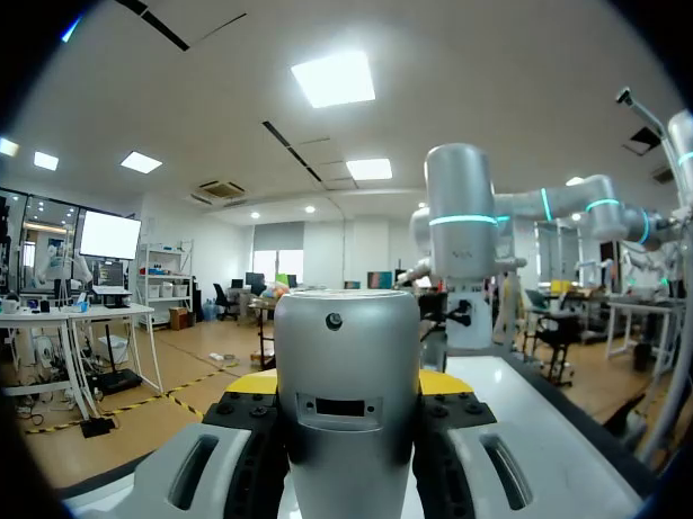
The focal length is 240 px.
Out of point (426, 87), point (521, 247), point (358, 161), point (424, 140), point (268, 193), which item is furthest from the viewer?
point (521, 247)

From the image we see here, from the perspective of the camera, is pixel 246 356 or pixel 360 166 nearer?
pixel 246 356

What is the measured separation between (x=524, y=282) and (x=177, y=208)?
8.081 metres

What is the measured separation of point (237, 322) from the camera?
4708 millimetres

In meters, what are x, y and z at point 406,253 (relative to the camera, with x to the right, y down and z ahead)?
(1.330, -0.130, 5.218)

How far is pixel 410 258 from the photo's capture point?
518.7 centimetres

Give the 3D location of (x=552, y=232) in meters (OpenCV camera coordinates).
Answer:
(4.459, -0.652, 3.726)

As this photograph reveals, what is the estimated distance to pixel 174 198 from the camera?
155.09 inches

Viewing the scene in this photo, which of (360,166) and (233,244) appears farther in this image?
(233,244)

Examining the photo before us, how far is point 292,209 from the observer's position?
494.7 cm

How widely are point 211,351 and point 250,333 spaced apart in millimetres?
1263

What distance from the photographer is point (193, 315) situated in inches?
152.88

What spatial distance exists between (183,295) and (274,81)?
416.6 cm

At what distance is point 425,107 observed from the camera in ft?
6.211

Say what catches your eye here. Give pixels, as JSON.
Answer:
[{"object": "silver probe", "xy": [346, 406]}]

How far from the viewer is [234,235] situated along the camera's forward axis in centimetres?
582.4

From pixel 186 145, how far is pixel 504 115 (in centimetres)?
365.7

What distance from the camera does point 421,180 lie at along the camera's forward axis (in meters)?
3.656
